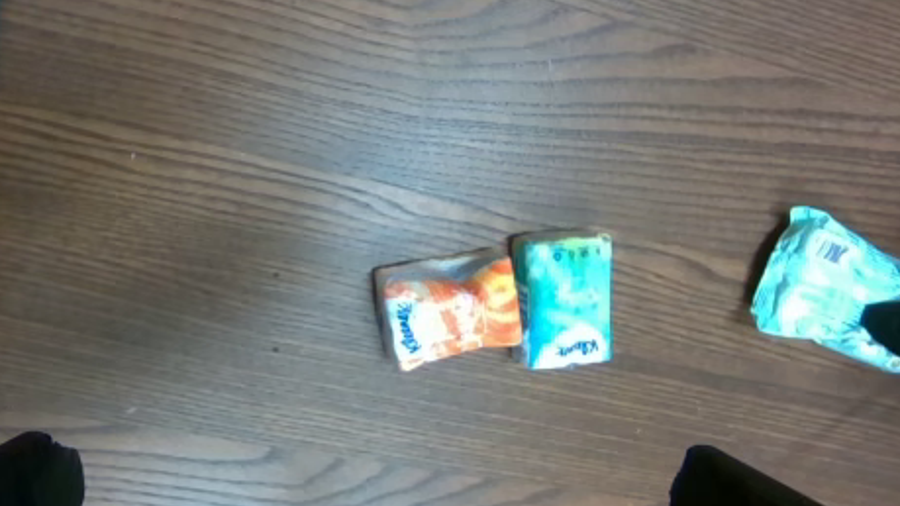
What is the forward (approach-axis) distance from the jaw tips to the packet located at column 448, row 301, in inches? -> 8.7
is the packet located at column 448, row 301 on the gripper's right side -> Yes
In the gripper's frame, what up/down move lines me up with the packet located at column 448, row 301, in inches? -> 4.1 down
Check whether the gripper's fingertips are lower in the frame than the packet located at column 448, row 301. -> Yes
